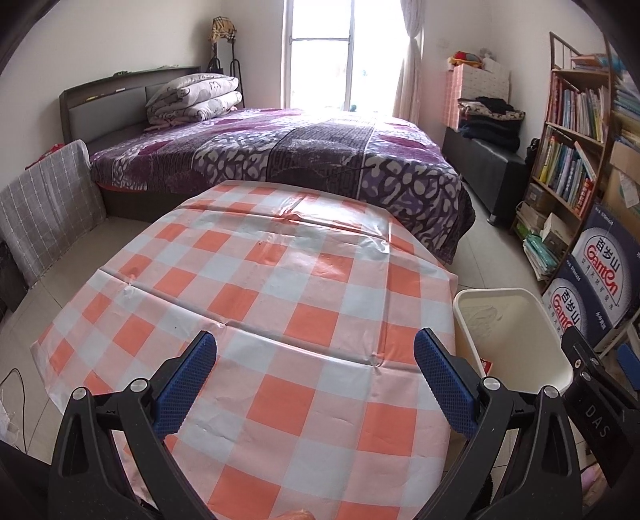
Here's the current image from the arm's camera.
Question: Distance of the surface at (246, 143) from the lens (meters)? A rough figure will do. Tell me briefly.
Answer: The surface at (246, 143) is at a depth of 0.69m.

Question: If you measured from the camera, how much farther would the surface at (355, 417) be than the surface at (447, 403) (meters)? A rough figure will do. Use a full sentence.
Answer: Seen from the camera, the surface at (355, 417) lies further off than the surface at (447, 403) by about 0.14m.

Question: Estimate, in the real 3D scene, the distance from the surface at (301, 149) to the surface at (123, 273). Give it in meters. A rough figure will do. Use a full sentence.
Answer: A string stretched from the surface at (301, 149) to the surface at (123, 273) would measure 0.53m.

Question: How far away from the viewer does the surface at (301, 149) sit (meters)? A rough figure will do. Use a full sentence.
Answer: The surface at (301, 149) has a depth from the camera of 0.63m.

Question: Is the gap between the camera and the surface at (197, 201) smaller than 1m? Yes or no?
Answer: Yes.

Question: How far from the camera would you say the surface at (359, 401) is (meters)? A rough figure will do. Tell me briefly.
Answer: Measured from the camera, the surface at (359, 401) is 0.23m away.

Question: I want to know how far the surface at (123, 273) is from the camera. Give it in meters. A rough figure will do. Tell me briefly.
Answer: The surface at (123, 273) appears at a camera distance of 0.35m.

